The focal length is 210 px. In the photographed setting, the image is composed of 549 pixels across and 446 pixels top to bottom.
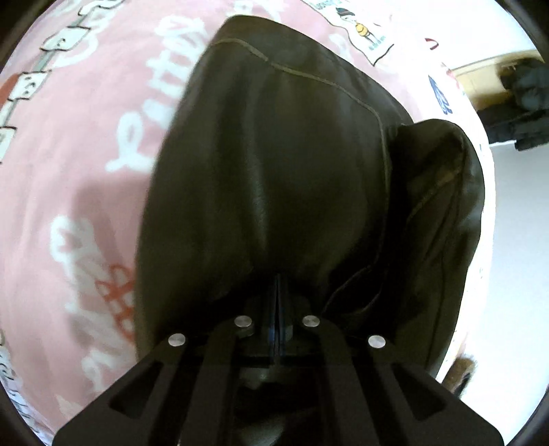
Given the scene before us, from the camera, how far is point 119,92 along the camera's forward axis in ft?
0.222

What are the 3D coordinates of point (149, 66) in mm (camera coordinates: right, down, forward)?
(-69, -87, 74)

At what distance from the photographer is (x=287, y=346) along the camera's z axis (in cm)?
7.1

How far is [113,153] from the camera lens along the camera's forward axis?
73 millimetres

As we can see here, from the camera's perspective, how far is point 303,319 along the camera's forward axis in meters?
0.082

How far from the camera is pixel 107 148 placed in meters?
0.070

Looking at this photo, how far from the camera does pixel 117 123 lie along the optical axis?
2.82 inches

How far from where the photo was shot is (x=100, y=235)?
71 mm

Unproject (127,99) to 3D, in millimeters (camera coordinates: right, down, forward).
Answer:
(-76, -64, 72)

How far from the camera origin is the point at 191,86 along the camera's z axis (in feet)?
0.420

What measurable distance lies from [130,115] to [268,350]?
0.411 feet

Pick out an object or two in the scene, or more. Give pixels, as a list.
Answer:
- pink patterned bedspread [86,144]
- large black leather-like garment [281,165]
